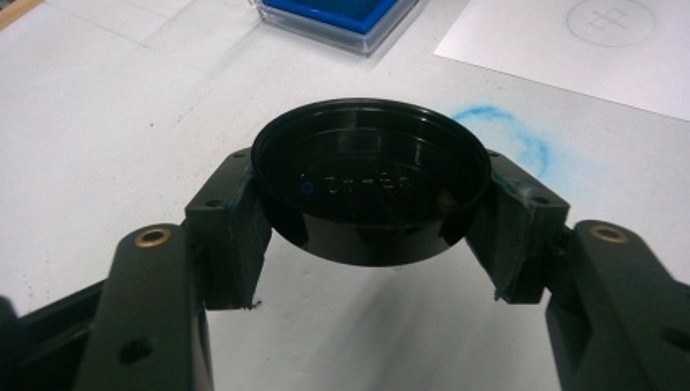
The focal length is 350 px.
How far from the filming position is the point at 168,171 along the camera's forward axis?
184 mm

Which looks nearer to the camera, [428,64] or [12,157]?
[428,64]

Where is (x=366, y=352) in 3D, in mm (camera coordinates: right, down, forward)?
(8, 56, 125)

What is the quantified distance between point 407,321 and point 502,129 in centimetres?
9.6

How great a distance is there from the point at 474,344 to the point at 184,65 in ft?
0.745

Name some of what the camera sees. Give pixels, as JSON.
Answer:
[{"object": "round black cap", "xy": [370, 184]}]

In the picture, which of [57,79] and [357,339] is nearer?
[357,339]

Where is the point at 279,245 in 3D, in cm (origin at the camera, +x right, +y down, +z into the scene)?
(-2.8, 2.1, 15.2)

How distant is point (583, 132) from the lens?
15.3cm

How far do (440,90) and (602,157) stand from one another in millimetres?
78

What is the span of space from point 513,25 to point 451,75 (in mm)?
50

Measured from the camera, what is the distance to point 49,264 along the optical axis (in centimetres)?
16.7

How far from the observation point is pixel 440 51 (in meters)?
0.193

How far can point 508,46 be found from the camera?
7.32 inches

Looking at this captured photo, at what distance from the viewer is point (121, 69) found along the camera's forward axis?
0.239 m

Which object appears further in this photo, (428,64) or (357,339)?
(428,64)

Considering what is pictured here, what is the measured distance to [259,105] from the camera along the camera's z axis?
0.197m

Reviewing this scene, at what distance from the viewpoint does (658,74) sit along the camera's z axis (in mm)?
161
